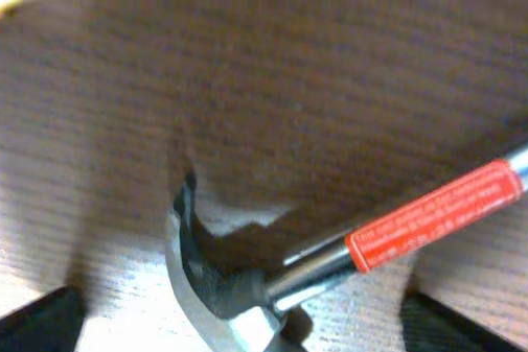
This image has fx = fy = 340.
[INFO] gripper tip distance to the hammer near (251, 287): 18 mm
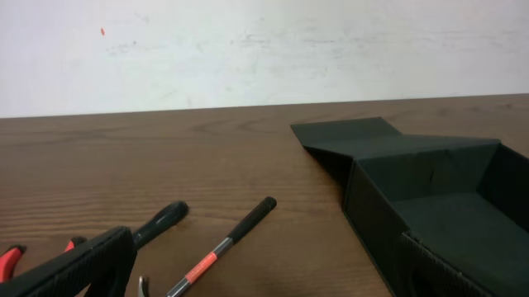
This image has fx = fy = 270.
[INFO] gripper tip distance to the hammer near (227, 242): 207 mm
